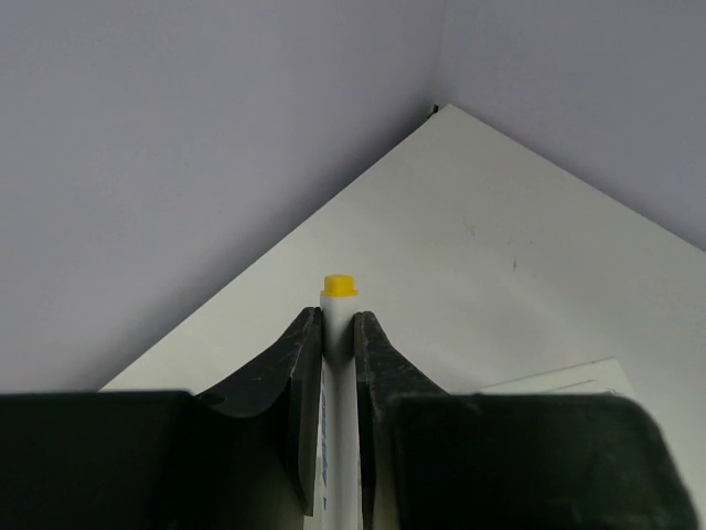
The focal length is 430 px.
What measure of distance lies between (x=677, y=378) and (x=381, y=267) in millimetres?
263

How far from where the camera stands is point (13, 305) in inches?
10.78

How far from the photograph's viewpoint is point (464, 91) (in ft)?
1.612

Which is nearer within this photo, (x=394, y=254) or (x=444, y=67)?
(x=394, y=254)

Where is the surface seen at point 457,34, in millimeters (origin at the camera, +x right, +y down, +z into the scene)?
(106, -249, 450)

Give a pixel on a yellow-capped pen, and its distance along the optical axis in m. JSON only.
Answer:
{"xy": [339, 432], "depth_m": 0.145}

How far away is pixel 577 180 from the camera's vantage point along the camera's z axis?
458 millimetres

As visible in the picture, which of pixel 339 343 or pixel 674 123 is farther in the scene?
pixel 674 123

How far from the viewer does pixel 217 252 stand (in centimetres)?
39.5

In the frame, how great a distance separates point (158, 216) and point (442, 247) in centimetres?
25.1

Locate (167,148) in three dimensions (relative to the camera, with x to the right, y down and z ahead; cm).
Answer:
(-12.8, -8.3, 29.1)

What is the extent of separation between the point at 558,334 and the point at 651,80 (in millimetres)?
224

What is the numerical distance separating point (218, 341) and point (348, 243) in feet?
0.489

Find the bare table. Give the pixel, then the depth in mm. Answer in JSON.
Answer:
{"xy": [496, 211], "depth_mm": 438}

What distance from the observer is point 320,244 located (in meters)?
0.419

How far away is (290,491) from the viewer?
76 mm

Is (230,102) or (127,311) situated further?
(127,311)

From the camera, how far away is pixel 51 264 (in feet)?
0.909

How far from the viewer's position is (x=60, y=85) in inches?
8.73
